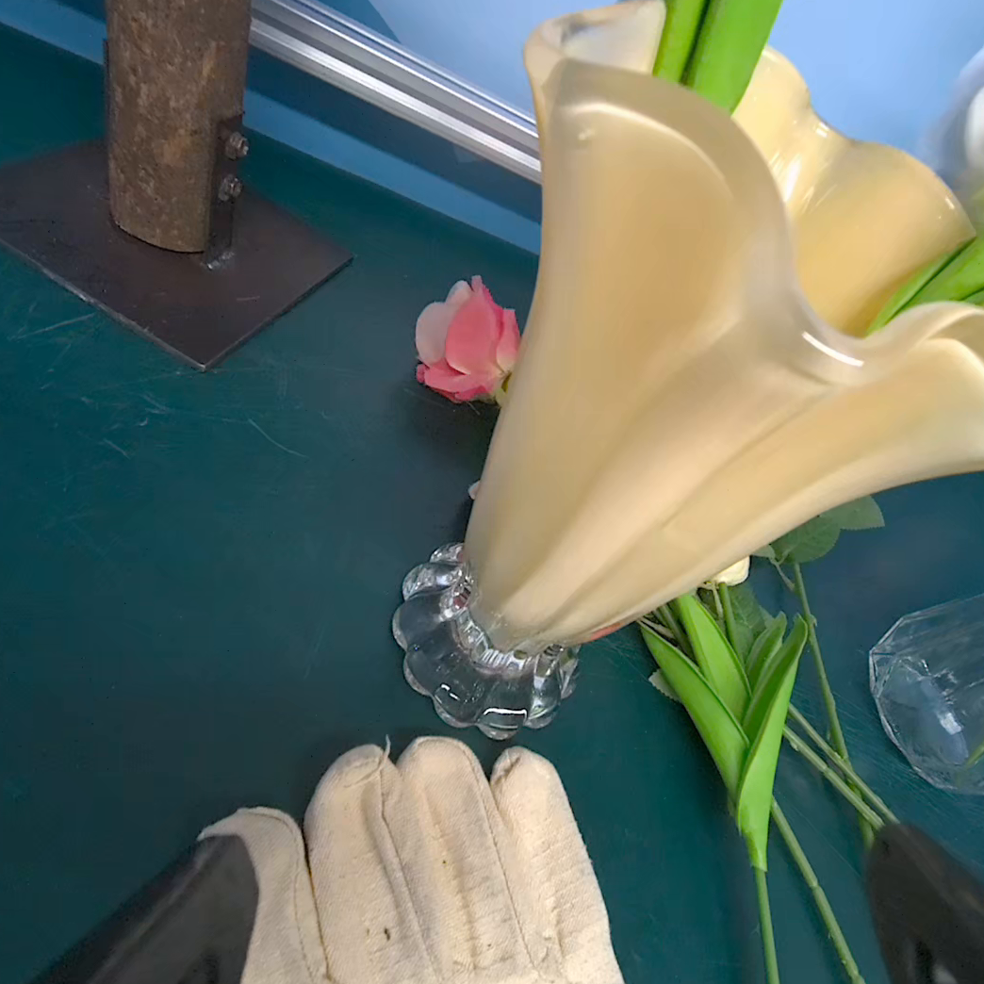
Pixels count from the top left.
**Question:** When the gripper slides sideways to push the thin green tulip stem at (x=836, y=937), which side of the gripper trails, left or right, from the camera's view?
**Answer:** left

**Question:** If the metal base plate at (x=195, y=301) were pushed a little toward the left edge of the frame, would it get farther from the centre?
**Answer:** yes

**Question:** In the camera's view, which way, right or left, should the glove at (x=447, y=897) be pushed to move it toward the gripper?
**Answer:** right

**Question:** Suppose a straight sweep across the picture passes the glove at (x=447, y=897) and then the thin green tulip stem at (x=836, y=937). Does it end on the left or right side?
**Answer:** right

